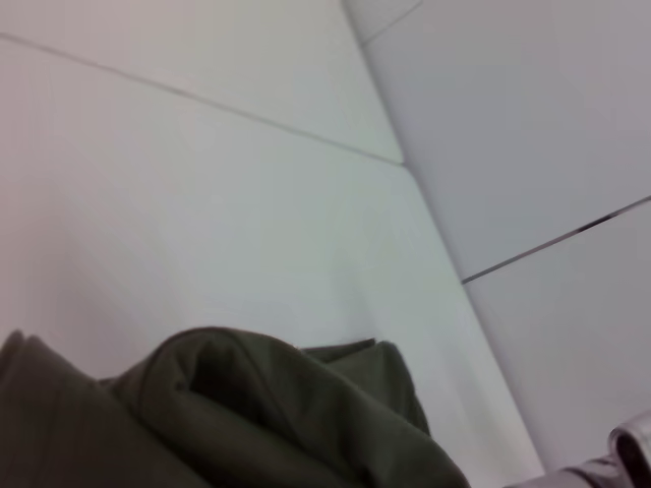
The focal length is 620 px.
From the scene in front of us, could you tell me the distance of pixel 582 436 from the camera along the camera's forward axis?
777mm

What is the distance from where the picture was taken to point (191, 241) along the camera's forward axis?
41.3cm

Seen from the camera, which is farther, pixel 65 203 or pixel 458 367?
pixel 458 367

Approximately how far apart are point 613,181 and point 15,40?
0.66 meters

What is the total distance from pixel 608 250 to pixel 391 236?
0.27 m

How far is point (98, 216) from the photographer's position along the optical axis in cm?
35.6

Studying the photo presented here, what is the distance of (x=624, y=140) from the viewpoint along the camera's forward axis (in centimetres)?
74.6

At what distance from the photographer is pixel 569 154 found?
77.8 cm

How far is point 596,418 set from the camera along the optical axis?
2.521ft

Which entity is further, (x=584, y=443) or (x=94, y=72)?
(x=584, y=443)

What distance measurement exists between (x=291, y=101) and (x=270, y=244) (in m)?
0.22

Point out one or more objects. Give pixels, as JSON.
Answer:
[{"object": "gathered cloth", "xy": [254, 416]}]

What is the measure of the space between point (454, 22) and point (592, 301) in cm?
41.2

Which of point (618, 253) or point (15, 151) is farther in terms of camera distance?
point (618, 253)

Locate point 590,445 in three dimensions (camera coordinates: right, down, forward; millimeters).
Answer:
(336, 245, 773)

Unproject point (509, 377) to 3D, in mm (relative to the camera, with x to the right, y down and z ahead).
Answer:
(251, 171, 821)

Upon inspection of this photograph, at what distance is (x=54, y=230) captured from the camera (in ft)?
1.07

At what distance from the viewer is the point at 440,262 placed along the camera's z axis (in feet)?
2.67
